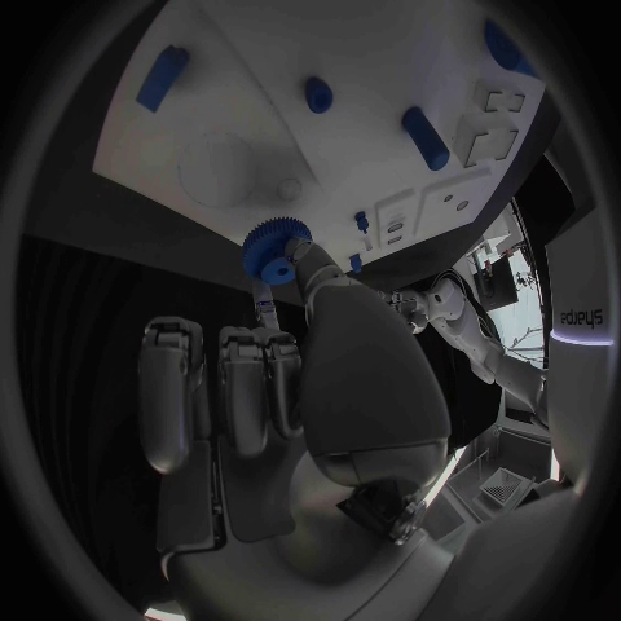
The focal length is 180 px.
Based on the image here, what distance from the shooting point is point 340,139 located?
9.5 centimetres

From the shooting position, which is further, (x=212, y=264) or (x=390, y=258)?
(x=390, y=258)

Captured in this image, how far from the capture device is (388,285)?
59.9 centimetres

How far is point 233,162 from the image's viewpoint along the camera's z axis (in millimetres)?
104

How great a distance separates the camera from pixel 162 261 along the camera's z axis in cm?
17.7

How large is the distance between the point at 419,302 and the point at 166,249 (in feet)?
1.584

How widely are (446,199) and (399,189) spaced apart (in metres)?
0.087

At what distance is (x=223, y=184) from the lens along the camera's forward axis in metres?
0.118

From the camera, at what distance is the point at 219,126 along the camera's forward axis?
77mm

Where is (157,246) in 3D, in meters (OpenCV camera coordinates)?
(-0.173, -0.058, 0.152)

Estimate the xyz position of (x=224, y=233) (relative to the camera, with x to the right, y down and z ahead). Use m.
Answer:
(-0.090, -0.066, 0.172)

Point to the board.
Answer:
(247, 78)

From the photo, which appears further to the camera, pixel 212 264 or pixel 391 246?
pixel 391 246

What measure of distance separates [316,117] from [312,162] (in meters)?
0.031

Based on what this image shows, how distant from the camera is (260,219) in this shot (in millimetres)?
169

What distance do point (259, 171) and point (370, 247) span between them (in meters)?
0.192

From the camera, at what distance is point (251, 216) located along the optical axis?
0.533 feet

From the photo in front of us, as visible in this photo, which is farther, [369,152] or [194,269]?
[194,269]

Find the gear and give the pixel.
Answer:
(273, 247)
